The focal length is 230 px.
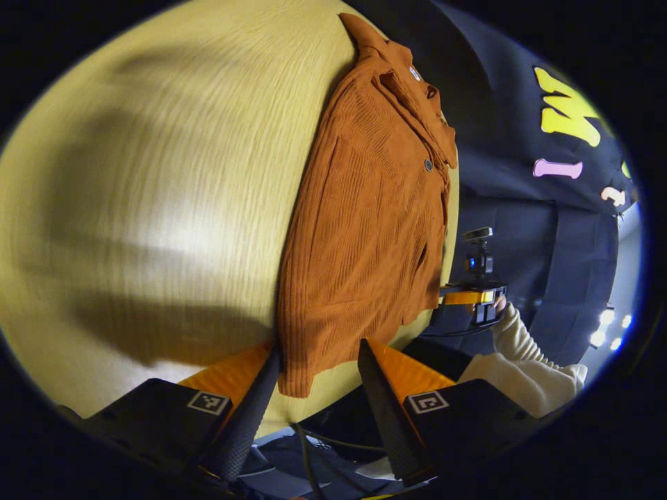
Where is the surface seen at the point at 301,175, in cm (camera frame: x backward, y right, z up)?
(-13.6, -2.0, 5.5)

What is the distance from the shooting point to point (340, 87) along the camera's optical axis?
0.133 meters

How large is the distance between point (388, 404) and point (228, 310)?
0.102 metres

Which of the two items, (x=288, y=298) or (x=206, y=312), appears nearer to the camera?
(x=206, y=312)

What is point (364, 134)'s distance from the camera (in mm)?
165

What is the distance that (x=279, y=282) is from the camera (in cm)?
13.8

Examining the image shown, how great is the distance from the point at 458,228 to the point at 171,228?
1255mm

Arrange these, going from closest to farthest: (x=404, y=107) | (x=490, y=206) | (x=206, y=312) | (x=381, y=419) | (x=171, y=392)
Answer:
(x=171, y=392), (x=381, y=419), (x=206, y=312), (x=404, y=107), (x=490, y=206)

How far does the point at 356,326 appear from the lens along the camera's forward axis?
203 mm

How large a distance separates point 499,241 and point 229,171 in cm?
127.5

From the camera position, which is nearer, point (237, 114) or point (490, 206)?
point (237, 114)

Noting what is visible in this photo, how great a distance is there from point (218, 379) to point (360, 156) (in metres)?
0.197

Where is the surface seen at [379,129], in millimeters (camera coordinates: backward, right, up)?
(-180, 45, 130)

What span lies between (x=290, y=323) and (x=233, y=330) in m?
0.038

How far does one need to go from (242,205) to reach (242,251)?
0.029 meters

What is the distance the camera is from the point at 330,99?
0.455ft

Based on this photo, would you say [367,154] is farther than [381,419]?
Yes

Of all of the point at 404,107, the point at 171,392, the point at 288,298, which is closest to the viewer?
the point at 171,392

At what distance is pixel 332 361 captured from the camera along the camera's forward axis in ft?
0.603

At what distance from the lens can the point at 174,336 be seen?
3.47 inches

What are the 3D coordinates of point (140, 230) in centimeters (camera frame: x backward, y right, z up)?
(-7.1, -8.6, 1.0)

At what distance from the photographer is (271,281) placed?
134 mm

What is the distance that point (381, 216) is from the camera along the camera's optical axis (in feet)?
0.672
